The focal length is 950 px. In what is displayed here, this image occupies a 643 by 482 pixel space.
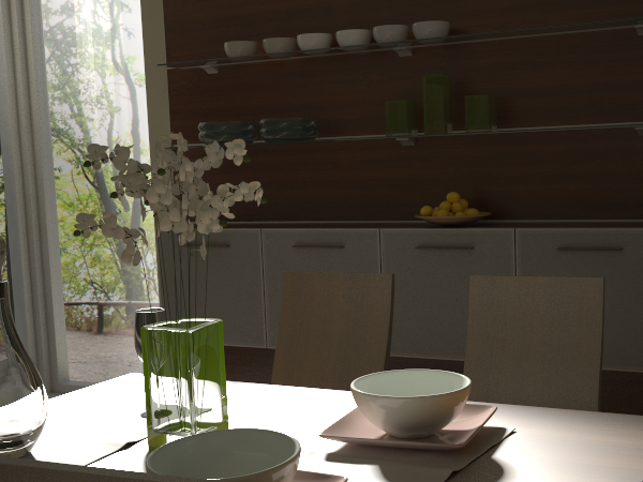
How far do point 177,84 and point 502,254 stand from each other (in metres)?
2.08

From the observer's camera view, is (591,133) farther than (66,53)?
No

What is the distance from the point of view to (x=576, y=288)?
2.38 metres

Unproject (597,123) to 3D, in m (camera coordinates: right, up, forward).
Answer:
(1.17, 0.50, 3.99)

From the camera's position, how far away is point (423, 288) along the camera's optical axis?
4076mm

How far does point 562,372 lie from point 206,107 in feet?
9.99

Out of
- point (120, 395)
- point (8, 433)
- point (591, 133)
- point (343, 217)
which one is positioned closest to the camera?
point (8, 433)

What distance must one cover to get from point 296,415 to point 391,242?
2149mm

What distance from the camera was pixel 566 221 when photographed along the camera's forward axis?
4089 mm

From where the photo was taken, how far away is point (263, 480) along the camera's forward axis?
134 cm

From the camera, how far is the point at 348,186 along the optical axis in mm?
4600

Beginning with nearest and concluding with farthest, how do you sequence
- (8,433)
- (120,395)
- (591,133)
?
(8,433), (120,395), (591,133)

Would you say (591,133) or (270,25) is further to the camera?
(270,25)

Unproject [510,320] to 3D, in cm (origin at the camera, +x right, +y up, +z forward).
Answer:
(49, -21, 245)

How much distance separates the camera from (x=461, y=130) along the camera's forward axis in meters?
4.29

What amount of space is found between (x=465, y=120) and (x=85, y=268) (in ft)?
8.75

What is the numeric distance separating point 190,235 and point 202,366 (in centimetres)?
24

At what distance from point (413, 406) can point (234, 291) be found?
2.92 metres

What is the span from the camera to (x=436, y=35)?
411 centimetres

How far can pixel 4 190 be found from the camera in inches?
223

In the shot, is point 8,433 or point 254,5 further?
point 254,5

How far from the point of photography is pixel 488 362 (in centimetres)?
245

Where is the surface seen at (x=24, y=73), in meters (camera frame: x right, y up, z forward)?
(-1.74, 0.98, 5.72)
